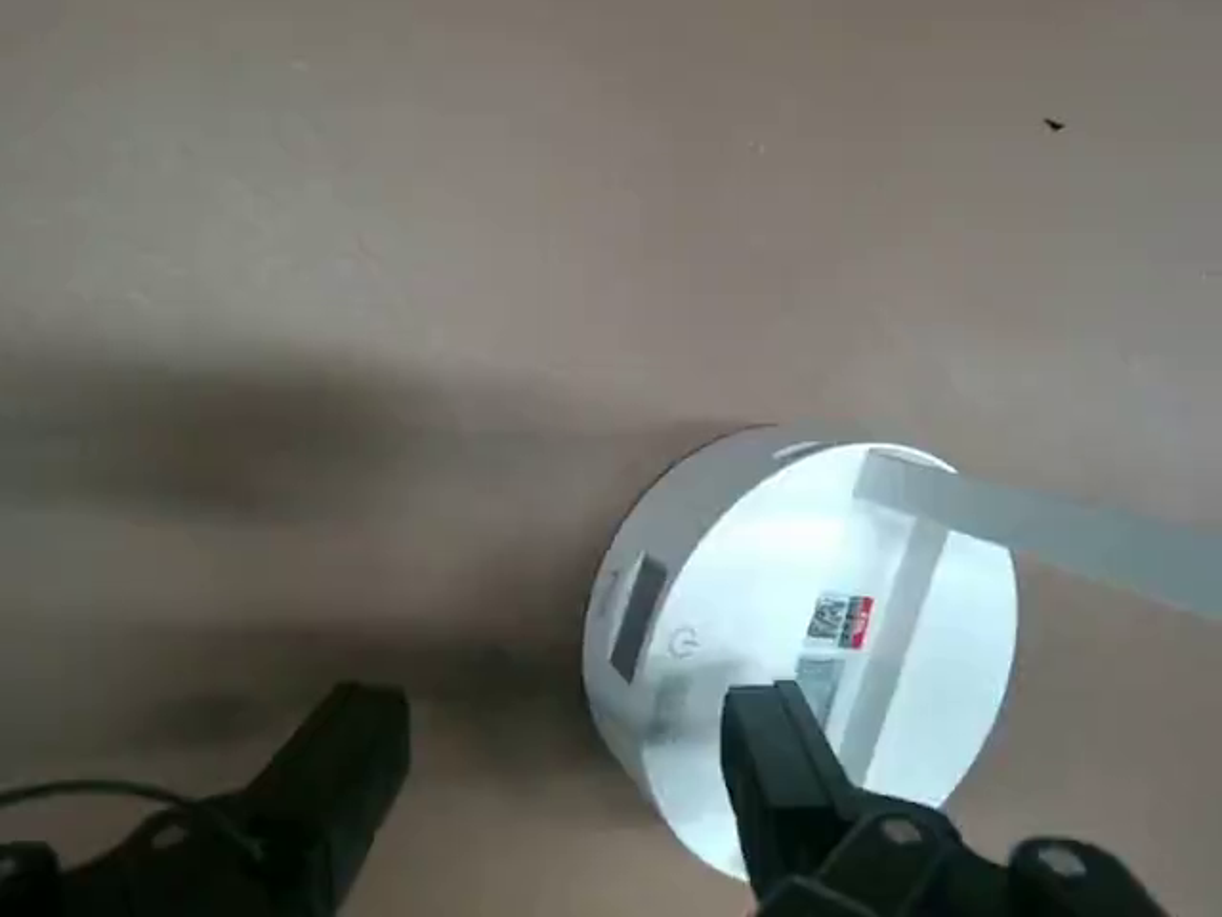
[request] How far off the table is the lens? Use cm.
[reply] 17 centimetres.
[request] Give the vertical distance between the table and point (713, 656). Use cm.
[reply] 4 centimetres.
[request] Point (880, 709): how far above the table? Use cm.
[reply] 3 centimetres.
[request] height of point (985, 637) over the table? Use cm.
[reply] 4 centimetres.
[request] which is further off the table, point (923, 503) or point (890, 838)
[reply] Point (890, 838).
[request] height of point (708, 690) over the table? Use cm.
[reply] 4 centimetres.
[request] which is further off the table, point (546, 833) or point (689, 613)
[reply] Point (689, 613).
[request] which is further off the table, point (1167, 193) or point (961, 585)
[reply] Point (961, 585).
